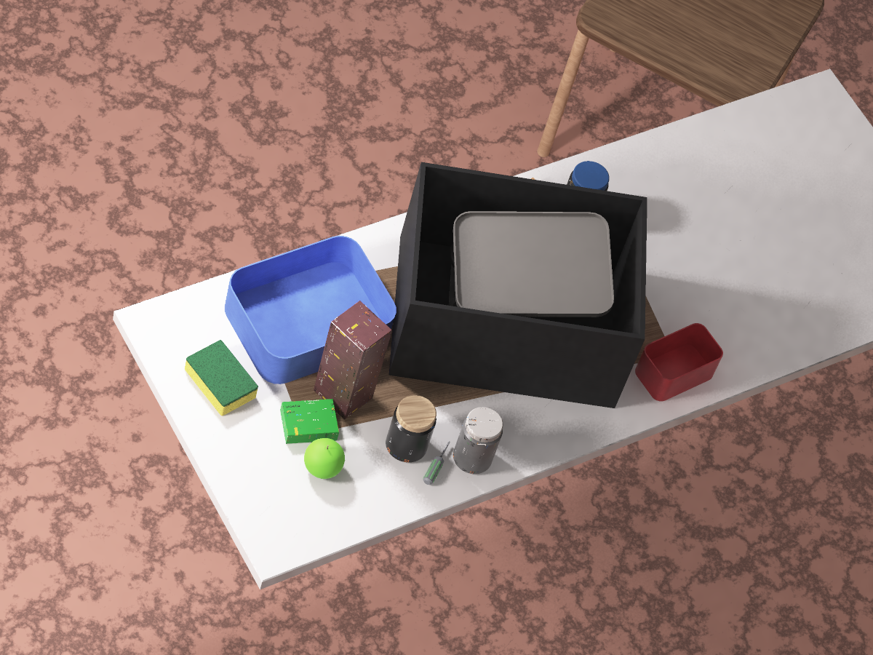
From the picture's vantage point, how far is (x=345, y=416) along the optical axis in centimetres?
446.8

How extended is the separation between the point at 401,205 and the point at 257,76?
0.461 meters

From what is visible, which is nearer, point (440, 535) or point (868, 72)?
point (440, 535)

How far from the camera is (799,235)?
4.877 metres

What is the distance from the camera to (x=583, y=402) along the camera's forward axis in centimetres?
457.9

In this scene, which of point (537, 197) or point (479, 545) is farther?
point (479, 545)

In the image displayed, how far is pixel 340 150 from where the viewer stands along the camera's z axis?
5871mm

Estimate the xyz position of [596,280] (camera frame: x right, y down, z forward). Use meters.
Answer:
(0.274, -0.080, 4.499)

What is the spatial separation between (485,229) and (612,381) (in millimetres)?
341

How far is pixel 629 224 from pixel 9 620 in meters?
1.458

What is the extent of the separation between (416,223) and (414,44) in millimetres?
1692

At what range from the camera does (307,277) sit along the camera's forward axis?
4624 mm

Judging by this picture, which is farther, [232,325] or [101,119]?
[101,119]

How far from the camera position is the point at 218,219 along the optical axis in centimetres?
570.7

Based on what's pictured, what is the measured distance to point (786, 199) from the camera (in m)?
4.919

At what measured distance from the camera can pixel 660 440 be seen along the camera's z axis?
18.333ft

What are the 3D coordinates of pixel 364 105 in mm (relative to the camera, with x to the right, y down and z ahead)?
(-162, -503, 5955)
